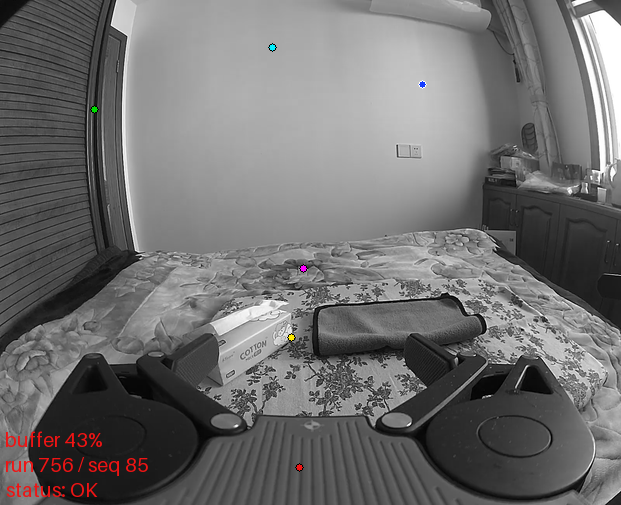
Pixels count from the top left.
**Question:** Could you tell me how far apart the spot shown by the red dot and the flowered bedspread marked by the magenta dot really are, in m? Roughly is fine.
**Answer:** Looks like 0.90 meters.

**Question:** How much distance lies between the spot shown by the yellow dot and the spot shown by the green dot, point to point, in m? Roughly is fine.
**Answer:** Best guess: 1.05 meters.

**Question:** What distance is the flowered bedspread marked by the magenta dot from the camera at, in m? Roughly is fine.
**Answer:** It's roughly 0.95 meters from the lens.

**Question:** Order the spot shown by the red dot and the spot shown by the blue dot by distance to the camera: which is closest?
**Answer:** The spot shown by the red dot is in front.

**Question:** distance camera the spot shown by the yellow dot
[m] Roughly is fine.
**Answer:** It's about 0.49 meters away.

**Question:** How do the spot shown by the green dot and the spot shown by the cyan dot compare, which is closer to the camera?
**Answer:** The spot shown by the green dot, I think.

